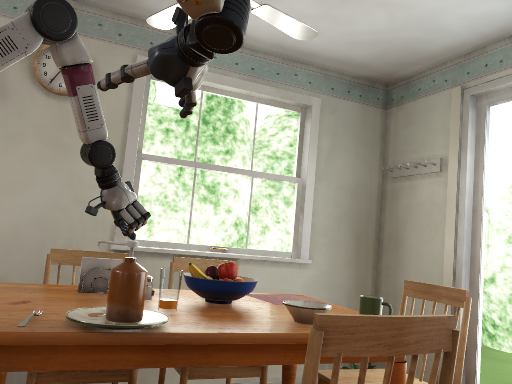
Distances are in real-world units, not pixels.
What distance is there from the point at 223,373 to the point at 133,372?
40.0 cm

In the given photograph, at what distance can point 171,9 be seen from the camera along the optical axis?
1954 mm

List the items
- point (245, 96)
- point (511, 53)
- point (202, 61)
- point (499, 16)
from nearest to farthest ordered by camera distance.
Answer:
point (202, 61), point (499, 16), point (511, 53), point (245, 96)

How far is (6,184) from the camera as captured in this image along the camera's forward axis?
2.481 metres

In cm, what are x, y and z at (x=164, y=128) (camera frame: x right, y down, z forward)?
(-133.2, -92.4, 669.1)

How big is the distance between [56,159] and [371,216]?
7.194 feet

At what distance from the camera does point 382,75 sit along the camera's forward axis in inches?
133.11

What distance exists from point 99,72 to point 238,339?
2048 mm

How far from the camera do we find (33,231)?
99.21 inches

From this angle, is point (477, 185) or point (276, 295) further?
point (477, 185)

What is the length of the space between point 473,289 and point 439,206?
0.546 m

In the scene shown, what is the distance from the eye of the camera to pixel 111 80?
0.740m

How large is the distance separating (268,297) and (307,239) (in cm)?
118.1

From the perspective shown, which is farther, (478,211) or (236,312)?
(478,211)

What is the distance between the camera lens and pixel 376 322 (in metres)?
0.895

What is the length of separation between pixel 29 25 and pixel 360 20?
2.037m

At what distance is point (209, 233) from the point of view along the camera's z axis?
654.1 centimetres

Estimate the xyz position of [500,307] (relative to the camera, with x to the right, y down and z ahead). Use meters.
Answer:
(3.447, 1.628, 6.480)

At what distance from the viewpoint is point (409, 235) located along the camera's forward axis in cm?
315.7

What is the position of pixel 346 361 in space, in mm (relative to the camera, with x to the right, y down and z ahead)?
(282, 528, 1431)

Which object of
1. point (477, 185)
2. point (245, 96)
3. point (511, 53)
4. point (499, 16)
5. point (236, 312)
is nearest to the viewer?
point (236, 312)

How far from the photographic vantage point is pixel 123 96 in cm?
275.9

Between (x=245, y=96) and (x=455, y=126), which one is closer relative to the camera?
(x=455, y=126)
